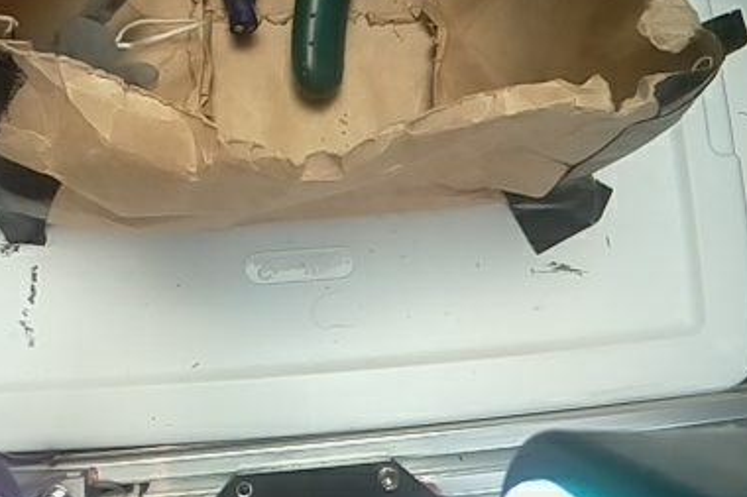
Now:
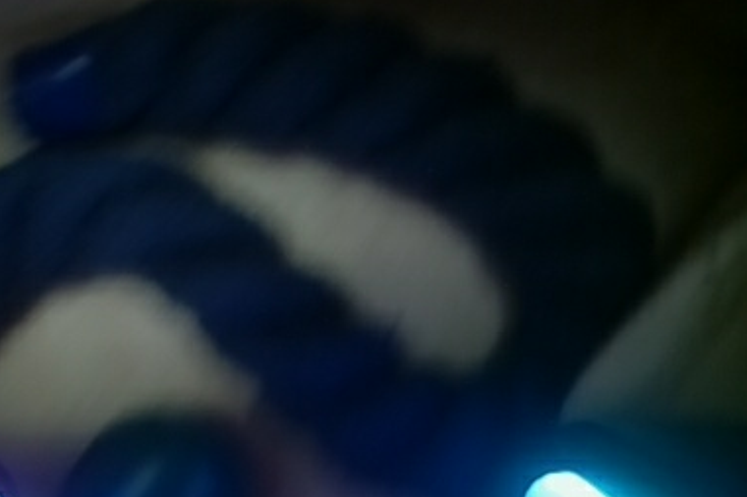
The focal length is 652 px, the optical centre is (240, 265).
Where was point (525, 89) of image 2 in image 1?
out of view
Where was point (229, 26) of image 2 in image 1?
out of view
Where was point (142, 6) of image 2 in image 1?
out of view
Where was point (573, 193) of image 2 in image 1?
out of view
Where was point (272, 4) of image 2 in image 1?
out of view
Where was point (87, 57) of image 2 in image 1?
out of view
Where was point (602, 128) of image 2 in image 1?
out of view
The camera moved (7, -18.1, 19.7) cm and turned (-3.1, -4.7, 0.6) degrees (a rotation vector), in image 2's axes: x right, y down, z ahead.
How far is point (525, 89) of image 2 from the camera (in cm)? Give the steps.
Match in image 1: out of view, so can't triangulate
Estimated depth ≈ 7.5 cm
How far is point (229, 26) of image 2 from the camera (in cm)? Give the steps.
Match in image 1: out of view, so can't triangulate
Estimated depth ≈ 7.4 cm
